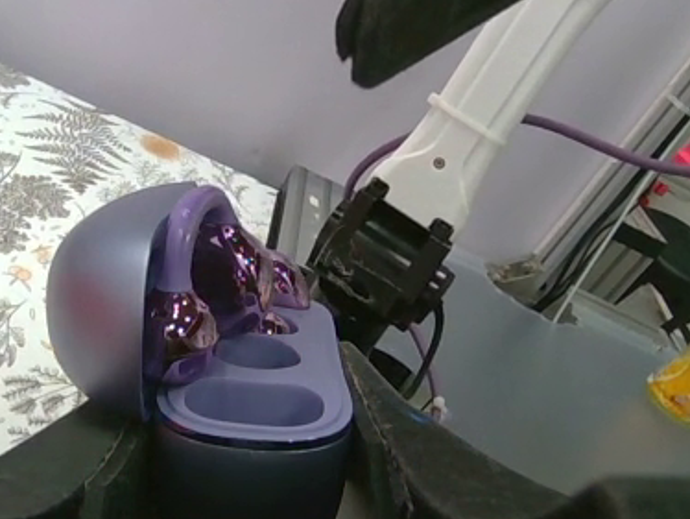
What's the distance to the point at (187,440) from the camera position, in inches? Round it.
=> 3 in.
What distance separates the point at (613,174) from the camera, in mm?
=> 755 mm.
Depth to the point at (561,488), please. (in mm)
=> 574 mm.
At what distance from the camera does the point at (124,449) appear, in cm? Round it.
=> 8 cm.
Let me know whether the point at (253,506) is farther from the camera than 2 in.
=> Yes.
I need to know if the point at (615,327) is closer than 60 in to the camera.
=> Yes.
